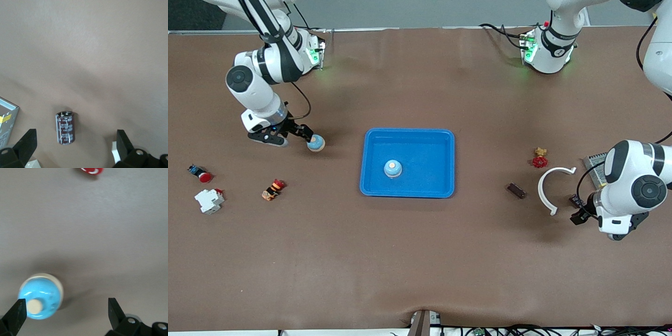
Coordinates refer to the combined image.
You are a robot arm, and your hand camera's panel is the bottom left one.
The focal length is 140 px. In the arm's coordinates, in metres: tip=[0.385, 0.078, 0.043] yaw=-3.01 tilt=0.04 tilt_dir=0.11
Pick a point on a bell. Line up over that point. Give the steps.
Bell: pixel (40, 295)
Going straight down, the gripper lands at: (70, 285)
Gap right in the image ~ -0.030 m
Gap up in the image ~ 0.009 m (measured parallel to the ground, though from here the point appears below the landing spot)
Image right, in the arm's axes = (cos(yaw), sin(yaw)) = (cos(-3.01), sin(-3.01)) = (-0.991, -0.131)
Image up, in the arm's axes = (-sin(yaw), cos(yaw)) = (0.131, -0.991)
Move = gap right * image right + gap up * image up = -0.030 * (-0.991, -0.131) + 0.009 * (0.131, -0.991) = (0.031, -0.005) m
Target = tip + move = (0.385, 0.078) + (0.031, -0.005) = (0.416, 0.073) m
Length of the move = sqrt(0.031**2 + (-0.005)**2) = 0.031 m
Lined up to begin with (within 0.02 m)? 0.031 >= 0.02, so no
